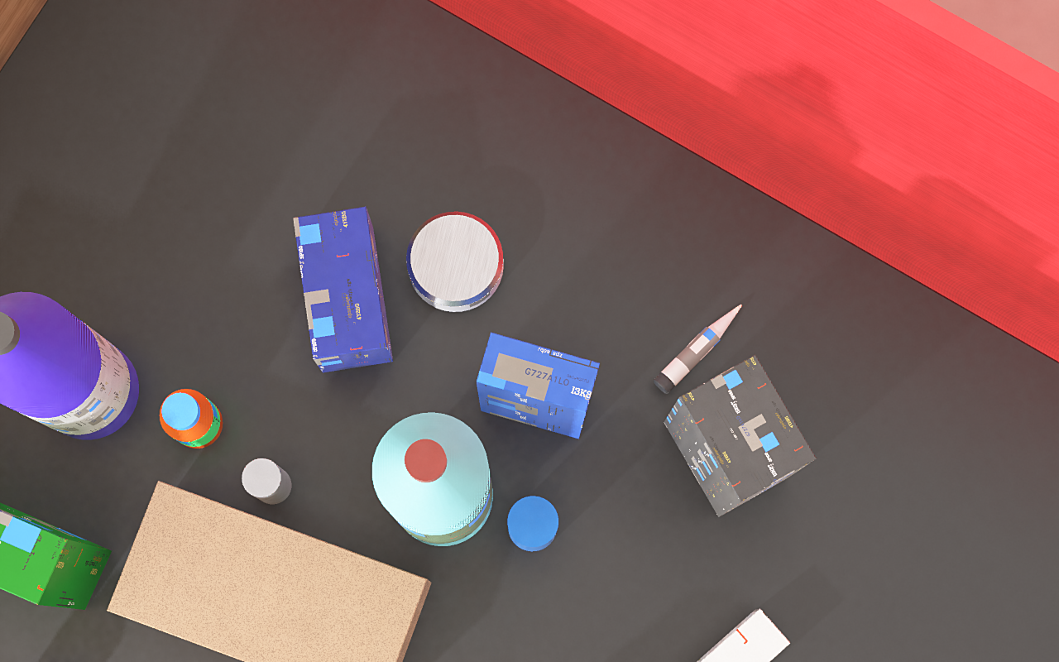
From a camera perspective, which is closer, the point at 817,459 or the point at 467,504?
the point at 467,504

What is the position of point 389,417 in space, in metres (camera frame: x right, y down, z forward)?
(-0.123, 0.076, 1.684)

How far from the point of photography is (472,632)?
65.10 inches

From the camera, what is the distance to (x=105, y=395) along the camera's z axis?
5.156 feet

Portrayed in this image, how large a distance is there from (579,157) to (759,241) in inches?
7.03

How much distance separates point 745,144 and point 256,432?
567 millimetres

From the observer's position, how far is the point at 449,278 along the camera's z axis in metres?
1.67

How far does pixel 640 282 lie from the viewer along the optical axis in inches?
67.16

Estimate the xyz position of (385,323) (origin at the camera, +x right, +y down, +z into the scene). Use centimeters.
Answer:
(-12.5, -0.7, 166.7)

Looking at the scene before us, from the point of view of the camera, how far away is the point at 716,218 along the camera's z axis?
1.72 metres

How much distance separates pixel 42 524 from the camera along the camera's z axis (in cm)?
159.3

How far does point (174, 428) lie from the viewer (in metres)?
1.60

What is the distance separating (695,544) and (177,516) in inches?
17.51

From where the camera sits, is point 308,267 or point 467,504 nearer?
point 467,504

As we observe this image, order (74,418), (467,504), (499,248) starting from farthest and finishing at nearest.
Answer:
(499,248), (74,418), (467,504)

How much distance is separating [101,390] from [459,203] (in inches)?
14.44

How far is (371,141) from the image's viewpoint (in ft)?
5.66
